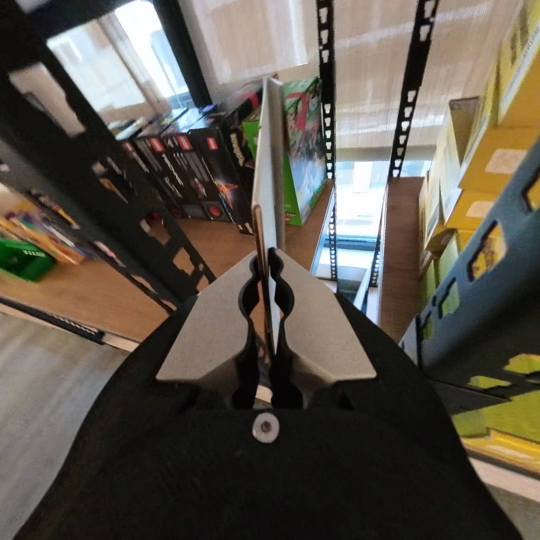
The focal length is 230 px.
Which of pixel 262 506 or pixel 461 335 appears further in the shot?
pixel 461 335

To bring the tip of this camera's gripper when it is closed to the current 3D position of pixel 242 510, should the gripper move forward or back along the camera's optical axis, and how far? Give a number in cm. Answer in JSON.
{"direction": "back", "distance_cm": 11.4}

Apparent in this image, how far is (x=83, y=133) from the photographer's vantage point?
9.1 cm

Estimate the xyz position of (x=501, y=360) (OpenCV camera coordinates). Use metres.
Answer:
(0.081, 0.032, 0.079)

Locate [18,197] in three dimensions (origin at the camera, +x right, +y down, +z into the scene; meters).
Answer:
(-0.791, -0.227, 0.712)

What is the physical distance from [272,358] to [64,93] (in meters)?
0.179

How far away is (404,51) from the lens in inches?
18.81

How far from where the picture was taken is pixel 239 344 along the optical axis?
0.074 meters

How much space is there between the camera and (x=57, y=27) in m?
0.474

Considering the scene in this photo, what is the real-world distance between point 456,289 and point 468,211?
293mm

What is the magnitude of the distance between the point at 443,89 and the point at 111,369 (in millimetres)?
1759

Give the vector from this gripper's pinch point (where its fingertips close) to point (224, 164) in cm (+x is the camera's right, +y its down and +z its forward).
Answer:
(-9.2, -20.4, 31.4)

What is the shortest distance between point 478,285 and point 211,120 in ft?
1.685

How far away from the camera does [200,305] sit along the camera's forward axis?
0.295ft

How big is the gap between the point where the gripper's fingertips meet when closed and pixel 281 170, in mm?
59

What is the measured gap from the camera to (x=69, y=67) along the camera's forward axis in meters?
0.729

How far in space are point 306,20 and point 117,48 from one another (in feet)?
1.789

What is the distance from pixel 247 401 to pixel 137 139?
64.5 centimetres

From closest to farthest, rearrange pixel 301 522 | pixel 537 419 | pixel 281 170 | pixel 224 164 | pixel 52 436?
pixel 301 522 < pixel 281 170 < pixel 537 419 < pixel 224 164 < pixel 52 436

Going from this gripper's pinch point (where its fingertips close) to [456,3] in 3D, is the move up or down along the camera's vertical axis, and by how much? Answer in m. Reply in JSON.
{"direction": "up", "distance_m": 0.451}

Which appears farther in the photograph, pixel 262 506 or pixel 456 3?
pixel 456 3

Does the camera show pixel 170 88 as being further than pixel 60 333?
No

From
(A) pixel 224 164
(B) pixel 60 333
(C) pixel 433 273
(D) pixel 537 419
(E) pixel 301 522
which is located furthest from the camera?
(B) pixel 60 333

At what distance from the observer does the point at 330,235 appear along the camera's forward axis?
910 millimetres

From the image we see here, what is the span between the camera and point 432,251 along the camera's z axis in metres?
0.390

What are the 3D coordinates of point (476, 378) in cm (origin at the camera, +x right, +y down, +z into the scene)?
(9.3, 4.9, 10.2)

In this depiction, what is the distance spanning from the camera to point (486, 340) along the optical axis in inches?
2.90
